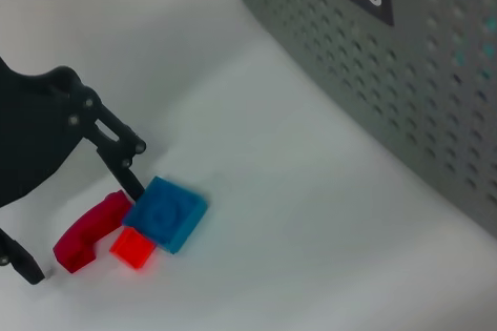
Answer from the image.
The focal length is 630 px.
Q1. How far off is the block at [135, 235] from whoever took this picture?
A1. ~320mm

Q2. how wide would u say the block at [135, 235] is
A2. ~19mm

